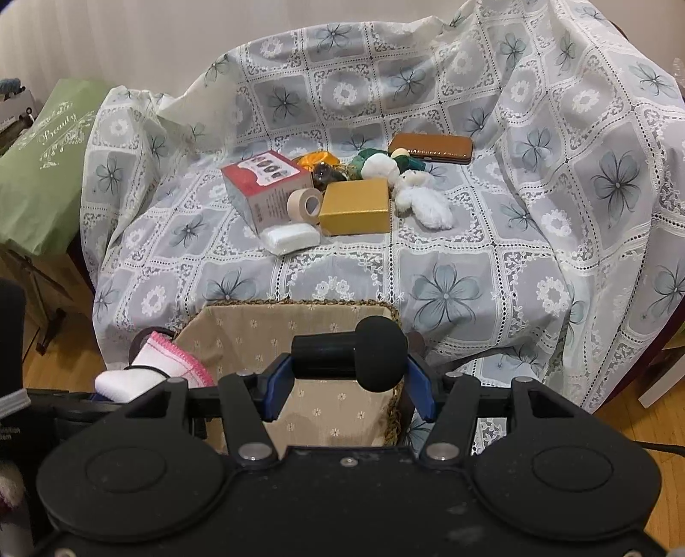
Is the black foam-tipped microphone seen at x=364, y=354 more distant from the camera than 30 centimetres? True or false? False
How far away from the viewer does the spot at x=416, y=161 sit (cm)? Digits only. 49.0
Need to know the nearer one: the spot at x=504, y=31 or the spot at x=492, y=384. spot at x=492, y=384
Let me check the distance from the black foam-tipped microphone seen at x=364, y=354 to the spot at x=504, y=281. I need it in cm. Digits only. 25.4
At what distance from the camera does the spot at x=225, y=406 appear (cm)? Digits only. 7.6
The spot at x=252, y=435 and the spot at x=416, y=161: distance (cm)? Digits only. 50.4
Now determine: the spot at x=252, y=435 or the spot at x=493, y=225, which is farther from the camera? spot at x=493, y=225
Is the spot at x=504, y=281 more than 50 centimetres from where the picture was taken? True or false? False
